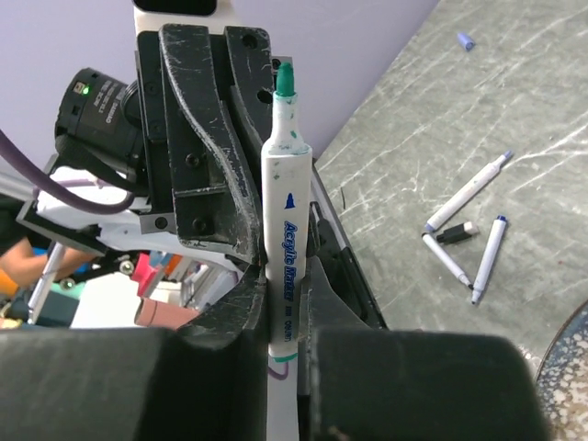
Any idea how far the spot at pixel (366, 232) is from the spot at pixel (570, 187)?
A) 15.7in
B) 5.7in
C) 9.5in
C

What is the distance between the camera and the spot at pixel (122, 92)?
A) 9.1in
B) 5.0in
A

Say which is nearer to the lens: the spot at pixel (56, 300) or the spot at pixel (107, 92).
A) the spot at pixel (56, 300)
B) the spot at pixel (107, 92)
B

Where along the depth axis is the spot at pixel (527, 72), counting from the camera?
A) 14.9in
B) 7.6in
C) 2.0in
D) 3.9in
A

